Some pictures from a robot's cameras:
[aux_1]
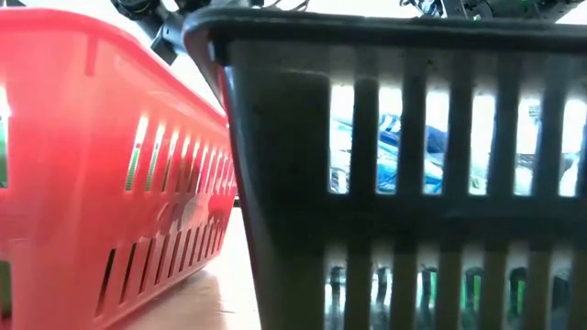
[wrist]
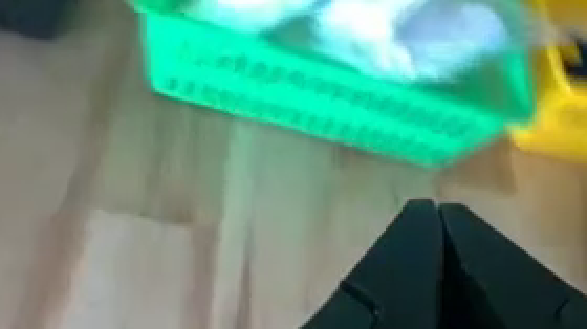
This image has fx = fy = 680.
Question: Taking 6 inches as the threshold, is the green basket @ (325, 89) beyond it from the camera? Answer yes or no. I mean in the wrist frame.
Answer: Yes.

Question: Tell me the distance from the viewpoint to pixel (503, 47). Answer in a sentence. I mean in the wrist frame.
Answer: Pixel (503, 47) is at a depth of 10 inches.

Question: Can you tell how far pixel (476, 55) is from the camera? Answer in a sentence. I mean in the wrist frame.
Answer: Looking through the camera, pixel (476, 55) is about 10 inches away.

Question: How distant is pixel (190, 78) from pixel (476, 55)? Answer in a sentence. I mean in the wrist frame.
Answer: The direct distance between pixel (476, 55) and pixel (190, 78) works out to 4 inches.

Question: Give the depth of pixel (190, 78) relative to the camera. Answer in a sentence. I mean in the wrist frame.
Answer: Judging by eye, pixel (190, 78) is 10 inches from the camera.

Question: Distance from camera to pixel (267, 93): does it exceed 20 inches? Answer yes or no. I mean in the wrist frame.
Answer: No.

